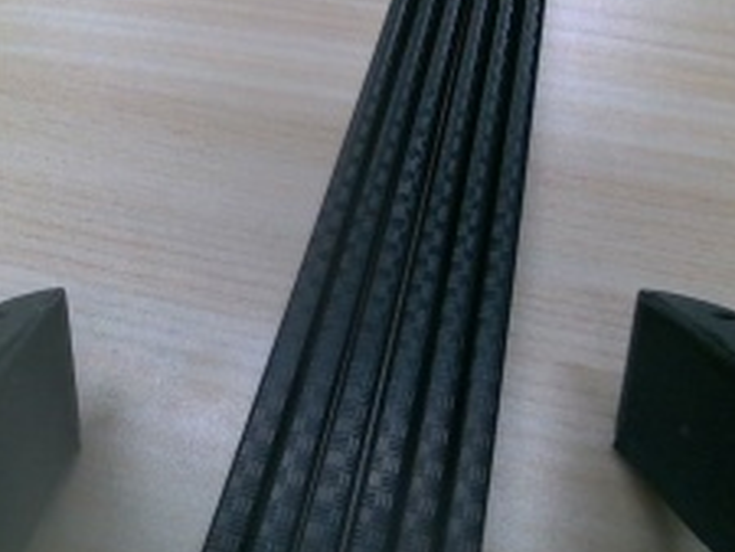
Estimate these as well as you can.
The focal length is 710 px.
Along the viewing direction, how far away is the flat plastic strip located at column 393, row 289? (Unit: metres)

0.114 metres

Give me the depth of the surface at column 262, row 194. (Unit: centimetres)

12.3 centimetres

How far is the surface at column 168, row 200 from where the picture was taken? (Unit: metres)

0.121 metres

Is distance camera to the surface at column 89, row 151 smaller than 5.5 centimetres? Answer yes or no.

No

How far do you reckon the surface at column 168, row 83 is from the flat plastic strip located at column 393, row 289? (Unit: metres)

0.061 metres

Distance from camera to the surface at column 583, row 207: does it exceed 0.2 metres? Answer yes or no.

No

